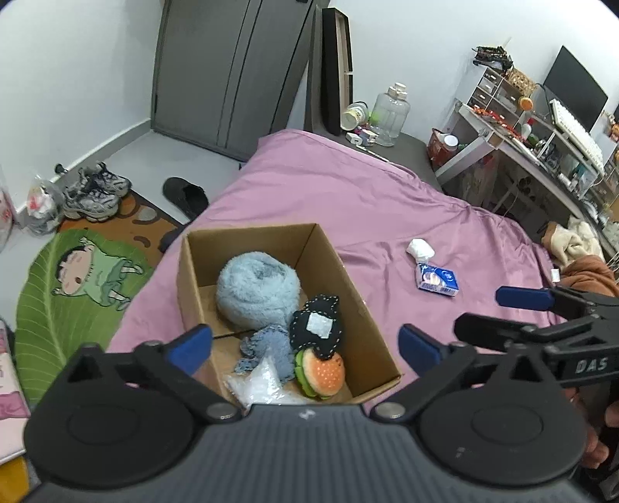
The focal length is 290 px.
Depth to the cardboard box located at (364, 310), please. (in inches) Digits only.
10.9
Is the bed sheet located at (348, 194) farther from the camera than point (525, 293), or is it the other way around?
bed sheet located at (348, 194)
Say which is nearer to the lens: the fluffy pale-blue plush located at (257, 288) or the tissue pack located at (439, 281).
fluffy pale-blue plush
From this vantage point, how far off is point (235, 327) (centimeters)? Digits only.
31.1
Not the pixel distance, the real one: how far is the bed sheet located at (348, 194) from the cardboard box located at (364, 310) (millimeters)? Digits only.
326
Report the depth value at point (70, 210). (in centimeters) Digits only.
78.8
